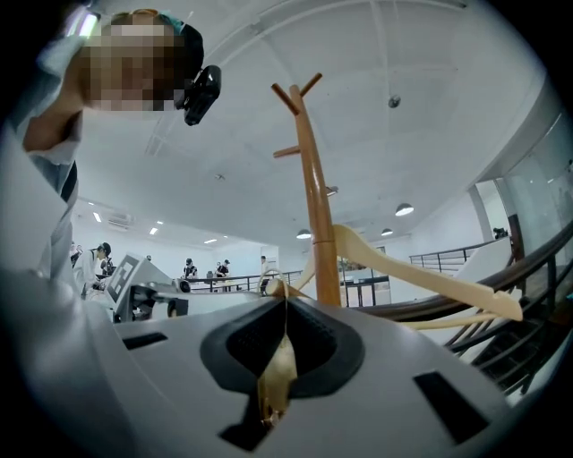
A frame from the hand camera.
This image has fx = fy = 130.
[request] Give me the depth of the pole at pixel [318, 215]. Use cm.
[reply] about 18.1 cm
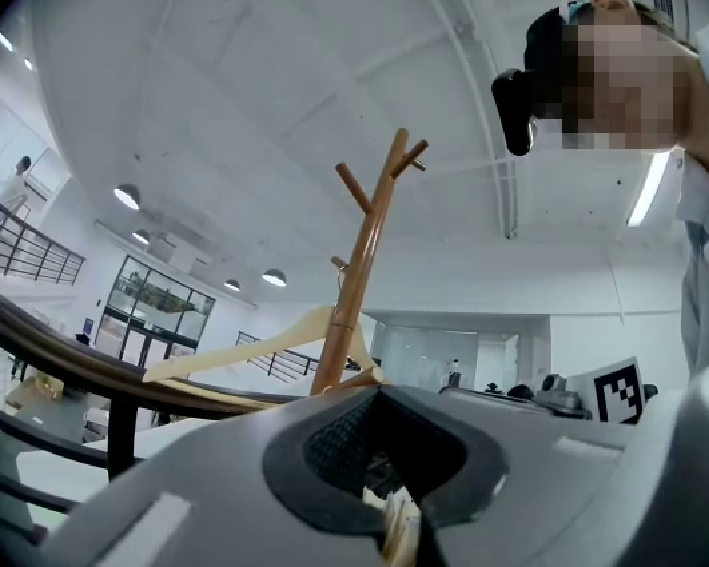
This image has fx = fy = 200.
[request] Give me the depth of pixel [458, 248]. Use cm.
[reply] about 310.2 cm
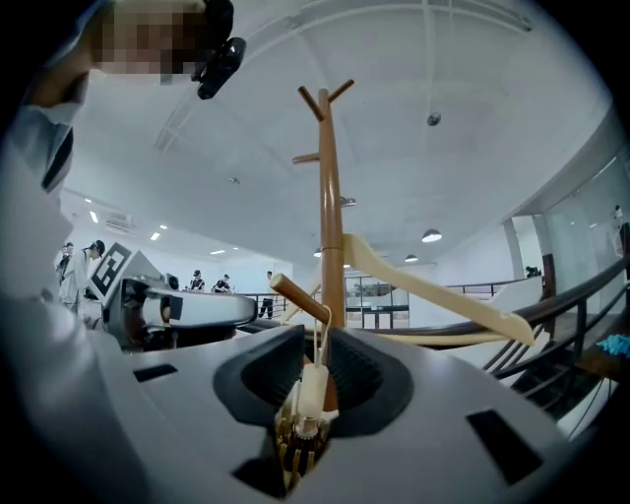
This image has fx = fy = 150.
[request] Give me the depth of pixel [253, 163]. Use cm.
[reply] about 257.9 cm
